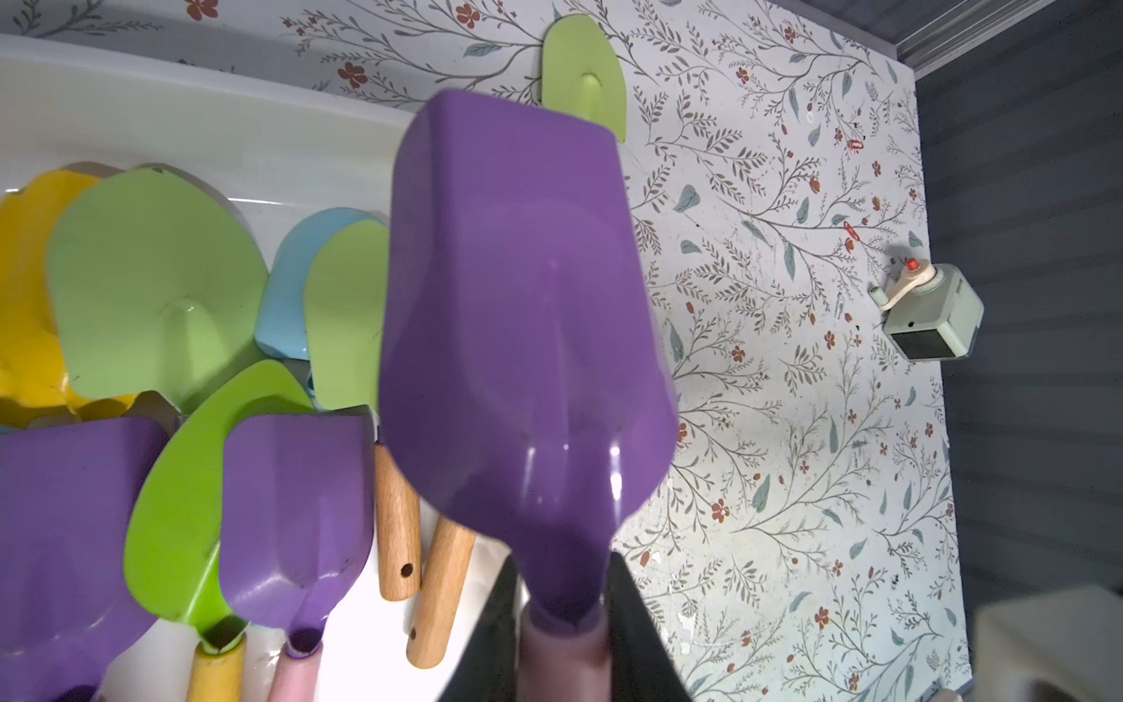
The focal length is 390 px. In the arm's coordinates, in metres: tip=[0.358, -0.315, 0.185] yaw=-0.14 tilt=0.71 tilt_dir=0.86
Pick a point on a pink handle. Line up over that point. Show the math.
Pink handle: pixel (563, 664)
Spot straight below the gripper: (448, 466)
Gap right in the picture ≈ -0.011 m (measured parallel to the ground, though from here the point appears right of the landing spot)
Gap up in the picture ≈ -0.004 m
Picture right, in the arm's axes = (cos(yaw), sin(yaw)) = (cos(-0.14), sin(-0.14)) = (0.990, -0.140)
Picture up, in the arm's axes = (-sin(yaw), cos(yaw)) = (0.140, 0.990)
Move = gap right · picture right + gap up · picture up = -0.011 · (0.990, -0.140) + (-0.004) · (0.140, 0.990) = (-0.011, -0.002) m
Goal = tip + move = (0.358, -0.315) + (-0.011, -0.002) = (0.347, -0.317) m
Distance to move = √((-0.011)² + (-0.002)²) = 0.011 m
Lined up to begin with (within 0.02 m)? 0.011 < 0.02, so yes
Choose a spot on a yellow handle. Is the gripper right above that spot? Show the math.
Yellow handle: pixel (216, 671)
Spot straight below the gripper: (448, 466)
Gap right in the picture ≈ -0.096 m
Gap up in the picture ≈ -0.063 m
Picture right, in the arm's axes = (cos(yaw), sin(yaw)) = (cos(-0.14), sin(-0.14)) = (0.990, -0.140)
Picture up, in the arm's axes = (-sin(yaw), cos(yaw)) = (0.140, 0.990)
Move = gap right · picture right + gap up · picture up = -0.096 · (0.990, -0.140) + (-0.063) · (0.140, 0.990) = (-0.104, -0.049) m
Goal = tip + move = (0.358, -0.315) + (-0.104, -0.049) = (0.254, -0.364) m
Distance to move = √((-0.104)² + (-0.049)²) = 0.115 m
Lined up (within 0.02 m)? 0.115 ≥ 0.02, so no
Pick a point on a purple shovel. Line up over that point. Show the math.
Purple shovel: pixel (298, 461)
Spot straight below the gripper: (448, 466)
Gap right in the picture ≈ -0.073 m
Gap up in the picture ≈ 0.013 m
Picture right, in the arm's axes = (cos(yaw), sin(yaw)) = (cos(-0.14), sin(-0.14)) = (0.990, -0.140)
Picture up, in the arm's axes = (-sin(yaw), cos(yaw)) = (0.140, 0.990)
Move = gap right · picture right + gap up · picture up = -0.073 · (0.990, -0.140) + 0.013 · (0.140, 0.990) = (-0.070, 0.023) m
Goal = tip + move = (0.358, -0.315) + (-0.070, 0.023) = (0.288, -0.292) m
Distance to move = √((-0.070)² + 0.023²) = 0.074 m
Lined up to begin with (within 0.02 m)? 0.074 ≥ 0.02, so no
